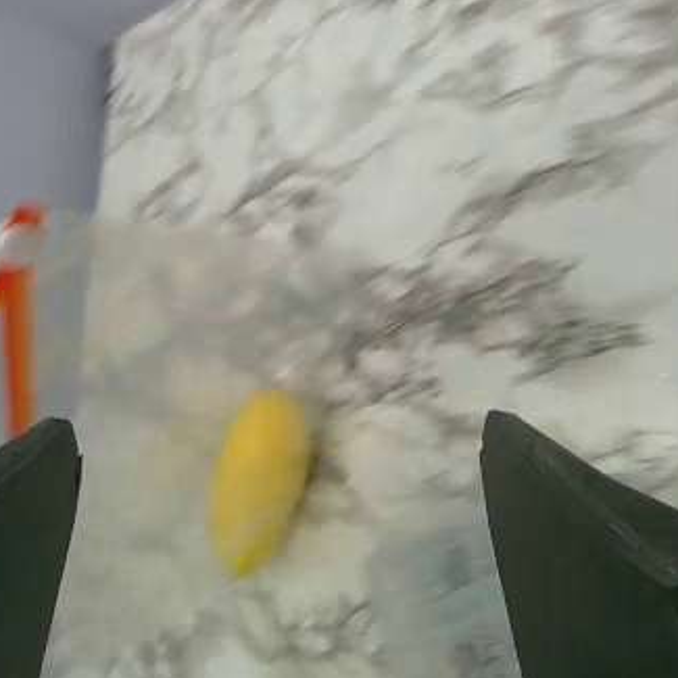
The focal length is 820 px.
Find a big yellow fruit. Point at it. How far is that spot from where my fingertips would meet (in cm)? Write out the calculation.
Where the fingertips would meet: pixel (276, 436), depth ≈ 14.9 cm
Big yellow fruit: pixel (265, 464), depth ≈ 50.1 cm
Forward = object depth − fingertip depth = 50.1 − 14.9 = 35.2 cm
Right of the fingertips ≈ -2.1 cm
Down from the fingertips ≈ 6.3 cm
Total distance = √(forward² + right² + down²) = √(35.2² + (-2.1)² + 6.3²) = 35.8 cm
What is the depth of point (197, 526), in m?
0.617
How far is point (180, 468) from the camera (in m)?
0.643
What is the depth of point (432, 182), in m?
0.497
